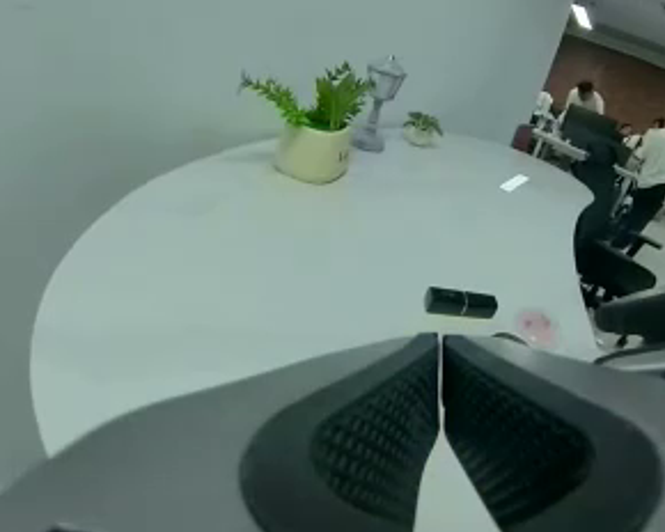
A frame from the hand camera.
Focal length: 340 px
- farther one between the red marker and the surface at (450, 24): red marker not found
